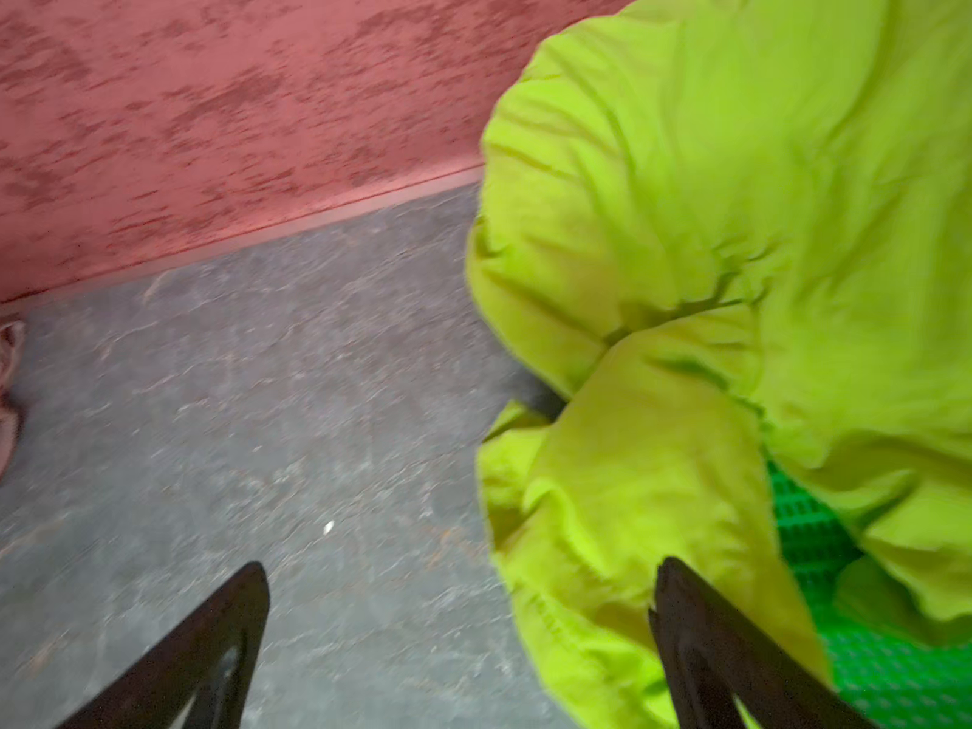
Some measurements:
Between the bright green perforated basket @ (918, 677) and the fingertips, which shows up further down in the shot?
In the shot, the bright green perforated basket @ (918, 677) appears further down.
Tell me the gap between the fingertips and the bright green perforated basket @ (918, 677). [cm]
Looks like 29.0 centimeters.
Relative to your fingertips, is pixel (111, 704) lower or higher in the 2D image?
In the 2D image, pixel (111, 704) appears lower than the fingertips.
